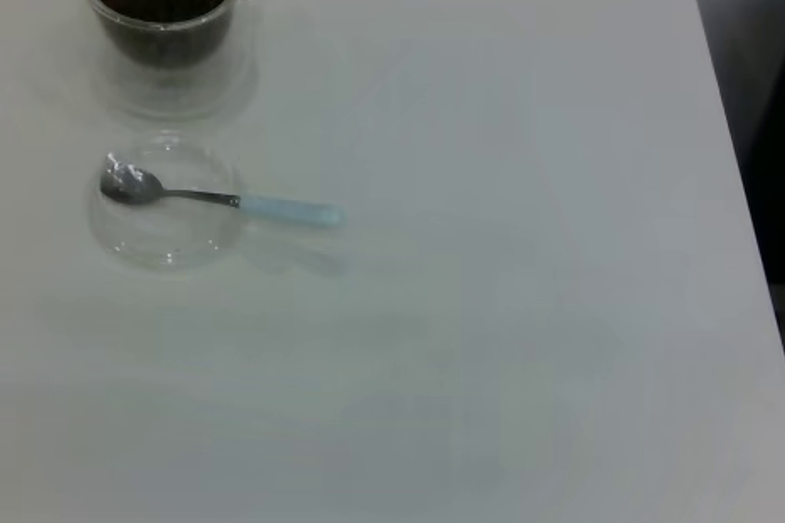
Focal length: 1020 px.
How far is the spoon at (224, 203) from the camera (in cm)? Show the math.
Real span ≈ 12.5 cm
Edge pixels: (101, 175), (320, 226)
Span in pixels = √((320 − 101)² + (226 − 175)²) = 225 px
Depth = focal length × real span / span in pixels = 1020 × 12.5 / 225 = 56.7 cm
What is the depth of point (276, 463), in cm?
48.8
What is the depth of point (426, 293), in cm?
54.2
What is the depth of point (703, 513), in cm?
48.7
